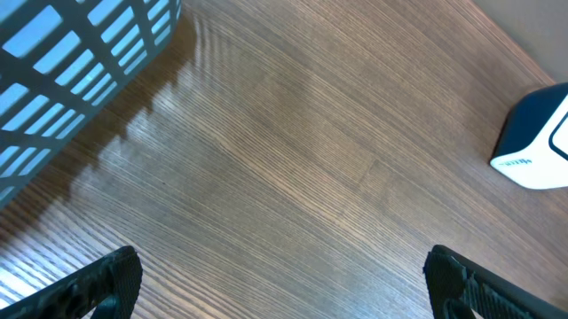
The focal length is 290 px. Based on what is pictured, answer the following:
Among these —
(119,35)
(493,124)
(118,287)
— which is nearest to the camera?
(118,287)

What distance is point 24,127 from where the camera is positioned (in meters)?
0.169

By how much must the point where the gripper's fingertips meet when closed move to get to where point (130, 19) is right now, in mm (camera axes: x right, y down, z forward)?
(-98, -125, 89)

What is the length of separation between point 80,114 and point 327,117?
240 millimetres

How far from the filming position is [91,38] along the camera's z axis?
0.164 meters

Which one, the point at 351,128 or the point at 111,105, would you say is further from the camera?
the point at 351,128

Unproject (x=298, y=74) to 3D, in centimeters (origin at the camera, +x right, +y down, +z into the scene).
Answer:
(1.6, -9.9, 33.4)

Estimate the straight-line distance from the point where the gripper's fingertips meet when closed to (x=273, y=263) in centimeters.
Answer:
22.8

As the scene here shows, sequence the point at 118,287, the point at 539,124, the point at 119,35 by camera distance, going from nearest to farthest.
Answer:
the point at 118,287 → the point at 119,35 → the point at 539,124

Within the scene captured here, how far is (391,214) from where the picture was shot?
35.0cm

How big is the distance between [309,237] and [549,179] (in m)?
0.322

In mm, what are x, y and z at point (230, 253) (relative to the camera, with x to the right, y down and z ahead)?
(-56, 97, 298)

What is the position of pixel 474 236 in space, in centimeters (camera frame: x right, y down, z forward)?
(25.1, 10.1, 37.8)

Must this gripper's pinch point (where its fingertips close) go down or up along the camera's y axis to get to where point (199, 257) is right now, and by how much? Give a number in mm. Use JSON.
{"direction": "down", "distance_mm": 65}

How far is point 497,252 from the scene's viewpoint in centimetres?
38.6

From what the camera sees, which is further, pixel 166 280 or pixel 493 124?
pixel 493 124

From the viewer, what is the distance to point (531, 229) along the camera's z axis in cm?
40.4

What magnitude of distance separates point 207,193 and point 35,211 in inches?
5.97

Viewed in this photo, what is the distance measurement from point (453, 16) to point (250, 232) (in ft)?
1.314

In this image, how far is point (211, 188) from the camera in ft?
0.981

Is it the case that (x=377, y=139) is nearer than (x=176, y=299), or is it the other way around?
(x=176, y=299)

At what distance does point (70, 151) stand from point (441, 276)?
1.027ft

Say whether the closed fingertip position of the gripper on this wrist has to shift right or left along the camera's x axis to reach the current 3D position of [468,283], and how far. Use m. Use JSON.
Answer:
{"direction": "right", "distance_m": 0.049}

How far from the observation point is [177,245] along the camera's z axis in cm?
28.6

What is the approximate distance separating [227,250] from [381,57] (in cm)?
29.6

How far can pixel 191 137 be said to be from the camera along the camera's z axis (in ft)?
0.979

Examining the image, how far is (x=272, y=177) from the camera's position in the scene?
316 mm
